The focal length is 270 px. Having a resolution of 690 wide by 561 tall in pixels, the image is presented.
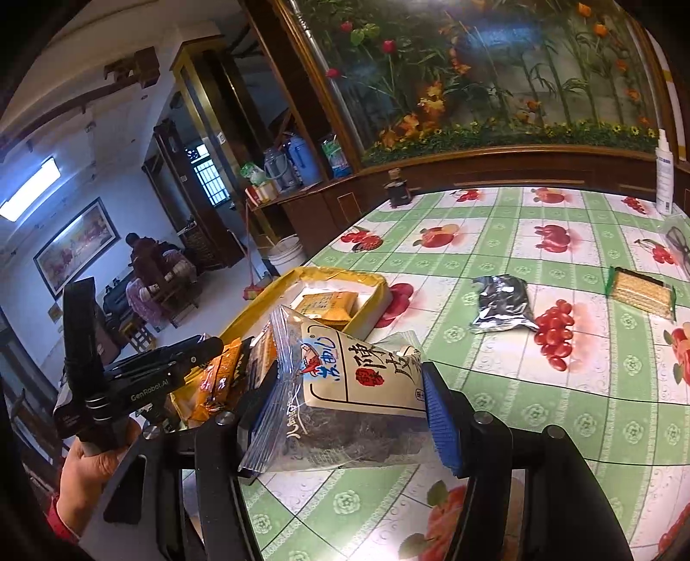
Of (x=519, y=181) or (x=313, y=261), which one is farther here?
(x=519, y=181)

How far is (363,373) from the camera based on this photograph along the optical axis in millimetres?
102

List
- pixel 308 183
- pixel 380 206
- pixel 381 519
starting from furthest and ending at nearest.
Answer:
pixel 308 183
pixel 380 206
pixel 381 519

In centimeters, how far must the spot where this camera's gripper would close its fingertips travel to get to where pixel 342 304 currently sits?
19.2

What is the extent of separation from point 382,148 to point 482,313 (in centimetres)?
137.0

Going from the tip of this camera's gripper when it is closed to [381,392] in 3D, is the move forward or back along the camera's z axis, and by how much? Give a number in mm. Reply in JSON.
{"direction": "back", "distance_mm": 30}

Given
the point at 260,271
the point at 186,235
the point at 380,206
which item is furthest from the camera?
the point at 186,235

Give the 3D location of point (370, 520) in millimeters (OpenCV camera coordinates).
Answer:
(13, 165, 145)

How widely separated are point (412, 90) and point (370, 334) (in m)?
1.287

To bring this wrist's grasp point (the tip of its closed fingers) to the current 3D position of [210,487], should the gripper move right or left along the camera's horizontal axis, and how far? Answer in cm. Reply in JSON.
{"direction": "left", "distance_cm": 3.7}

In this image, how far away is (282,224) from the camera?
2.161 meters

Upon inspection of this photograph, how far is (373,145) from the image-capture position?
4.444 ft

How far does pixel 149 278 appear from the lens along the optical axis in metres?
2.411

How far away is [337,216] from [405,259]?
1.254 metres

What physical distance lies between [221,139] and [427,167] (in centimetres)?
168.7

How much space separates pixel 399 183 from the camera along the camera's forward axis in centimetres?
61.9

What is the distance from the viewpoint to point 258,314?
1.305ft

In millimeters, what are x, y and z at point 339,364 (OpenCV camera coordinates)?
(-5, 26, 100)

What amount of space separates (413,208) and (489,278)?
37.8 centimetres

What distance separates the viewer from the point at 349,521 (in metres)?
0.148

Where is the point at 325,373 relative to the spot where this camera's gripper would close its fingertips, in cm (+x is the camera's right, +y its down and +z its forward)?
(-1.1, -0.9, -3.5)

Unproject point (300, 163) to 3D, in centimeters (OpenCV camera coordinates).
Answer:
(-33.7, -88.2, 157.0)

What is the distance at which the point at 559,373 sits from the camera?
17.2 cm

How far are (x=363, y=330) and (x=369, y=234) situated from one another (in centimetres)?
31.3

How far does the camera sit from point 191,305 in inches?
116.35

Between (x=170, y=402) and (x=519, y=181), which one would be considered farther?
(x=519, y=181)

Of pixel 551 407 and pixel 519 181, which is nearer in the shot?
pixel 551 407
